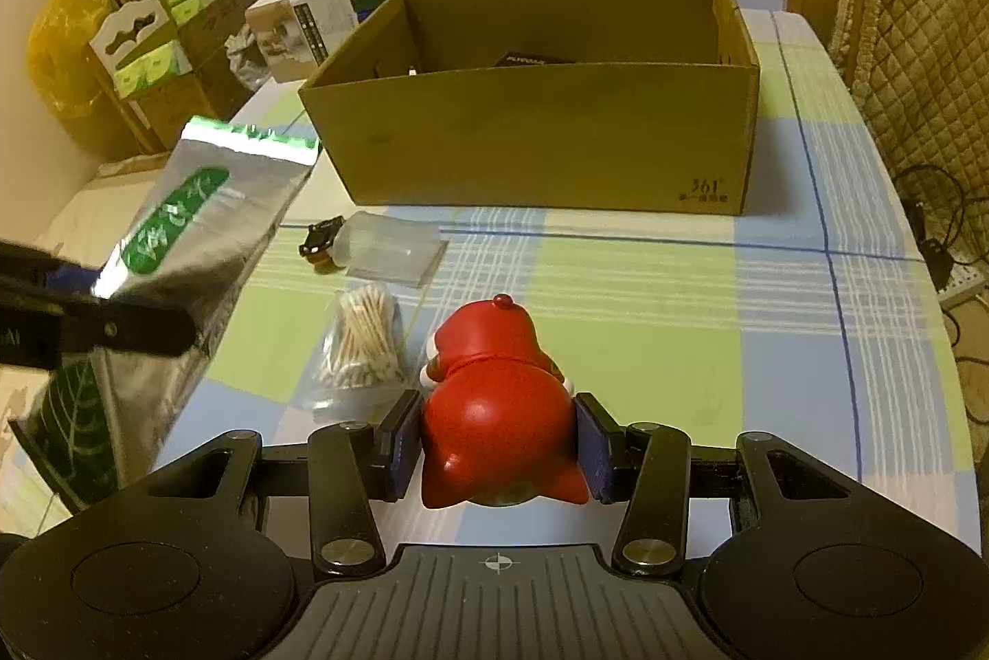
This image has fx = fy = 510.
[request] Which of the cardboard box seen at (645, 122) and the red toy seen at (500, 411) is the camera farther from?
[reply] the cardboard box
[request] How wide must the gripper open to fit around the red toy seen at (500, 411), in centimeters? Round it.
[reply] approximately 4 cm
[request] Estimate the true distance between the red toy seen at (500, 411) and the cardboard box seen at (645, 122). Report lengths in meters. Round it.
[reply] approximately 0.26 m
